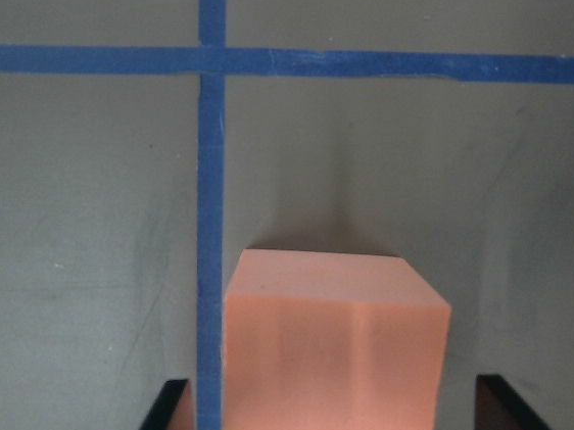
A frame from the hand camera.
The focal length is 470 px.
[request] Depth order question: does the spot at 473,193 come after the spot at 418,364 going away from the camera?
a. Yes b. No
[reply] a. Yes
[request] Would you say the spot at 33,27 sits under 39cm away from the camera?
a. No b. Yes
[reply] b. Yes
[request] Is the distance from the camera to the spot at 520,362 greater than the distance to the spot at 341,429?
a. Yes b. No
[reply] a. Yes
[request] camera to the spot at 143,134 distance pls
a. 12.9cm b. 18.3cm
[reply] b. 18.3cm
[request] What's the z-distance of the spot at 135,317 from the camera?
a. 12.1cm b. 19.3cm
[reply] b. 19.3cm
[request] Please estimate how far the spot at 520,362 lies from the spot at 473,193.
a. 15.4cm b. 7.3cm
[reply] b. 7.3cm
